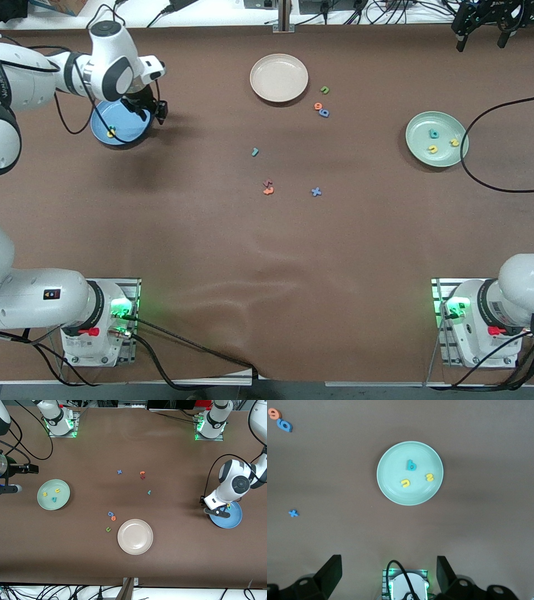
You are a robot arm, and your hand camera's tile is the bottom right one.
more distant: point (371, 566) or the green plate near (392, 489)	Point (371, 566)
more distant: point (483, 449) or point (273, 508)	Point (273, 508)
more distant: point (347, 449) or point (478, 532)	Point (478, 532)
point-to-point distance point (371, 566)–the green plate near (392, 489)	0.371 meters
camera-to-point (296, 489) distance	0.520 meters
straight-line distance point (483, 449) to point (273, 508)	0.711 meters
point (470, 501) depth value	0.552 meters
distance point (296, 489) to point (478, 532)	0.664 meters
